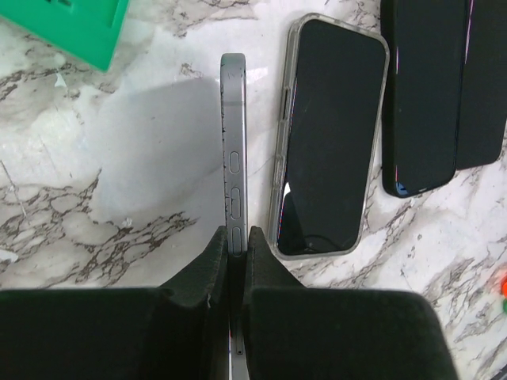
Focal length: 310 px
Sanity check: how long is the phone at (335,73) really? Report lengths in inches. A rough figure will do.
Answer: 6 inches, roughly.
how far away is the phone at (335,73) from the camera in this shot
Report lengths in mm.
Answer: 192 millimeters or so.
